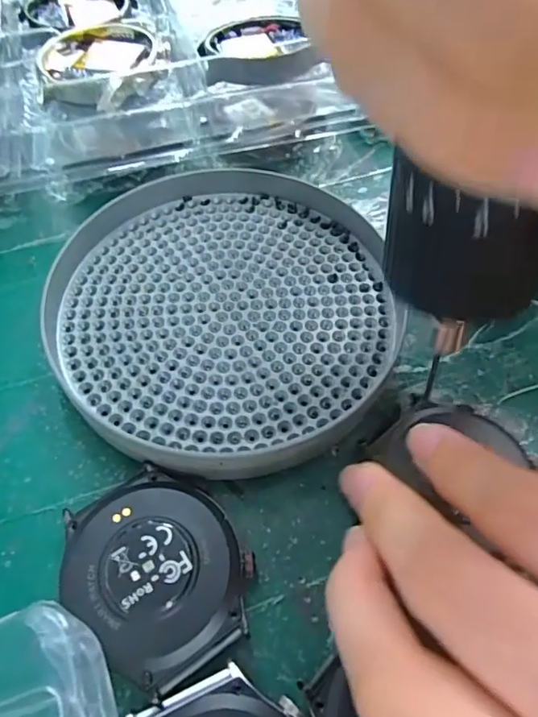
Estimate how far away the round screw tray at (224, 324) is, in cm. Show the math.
Edges: (40, 324), (406, 324)
Physical size ≈ 12.5 cm
Size in the image = 406 - 40 = 366 px
Focal length ≈ 500 px
Depth = focal length * physical size / size in the image = 500 * 12.5 / 366 = 17.1 cm
